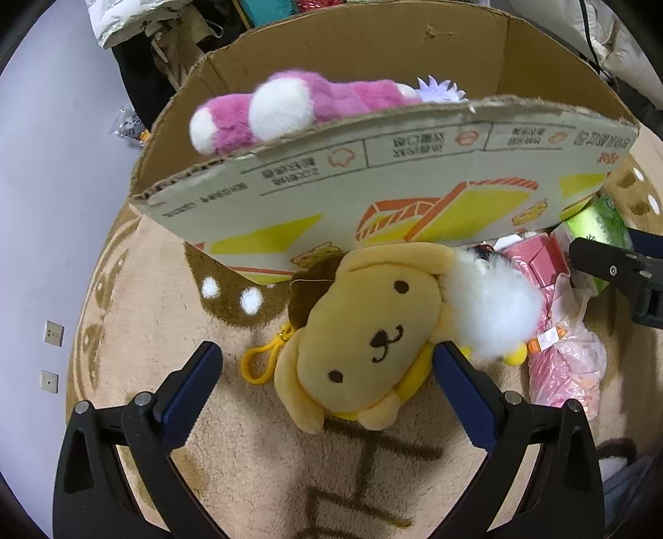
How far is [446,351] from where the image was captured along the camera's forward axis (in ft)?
0.30

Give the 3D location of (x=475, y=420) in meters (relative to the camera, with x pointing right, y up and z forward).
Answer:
(0.049, -0.050, 0.064)

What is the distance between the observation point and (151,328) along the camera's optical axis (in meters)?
0.18

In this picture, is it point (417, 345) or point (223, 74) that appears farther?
point (223, 74)

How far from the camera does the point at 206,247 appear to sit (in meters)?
0.11

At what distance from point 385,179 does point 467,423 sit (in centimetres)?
8.9

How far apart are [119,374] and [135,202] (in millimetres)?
206

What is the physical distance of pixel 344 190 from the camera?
0.08m

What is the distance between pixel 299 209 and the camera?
0.294ft

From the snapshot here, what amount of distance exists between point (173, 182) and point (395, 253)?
94mm

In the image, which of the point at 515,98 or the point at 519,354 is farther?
the point at 519,354

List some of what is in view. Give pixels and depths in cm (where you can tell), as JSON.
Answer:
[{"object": "white fluffy penguin plush", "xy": [489, 307], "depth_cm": 9.0}, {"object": "yellow dog plush", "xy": [365, 331], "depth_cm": 10.1}, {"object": "cardboard box", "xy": [373, 174], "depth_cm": 7.6}, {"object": "white wall", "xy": [54, 165]}, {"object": "pink plastic bag", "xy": [568, 368]}]

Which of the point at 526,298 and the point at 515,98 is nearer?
the point at 515,98

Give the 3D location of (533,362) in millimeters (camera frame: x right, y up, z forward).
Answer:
(112, -50, 99)

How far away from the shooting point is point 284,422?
0.429 ft

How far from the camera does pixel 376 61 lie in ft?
0.47

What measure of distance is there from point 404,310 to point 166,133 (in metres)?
0.13

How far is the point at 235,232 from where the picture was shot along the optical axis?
0.321 ft
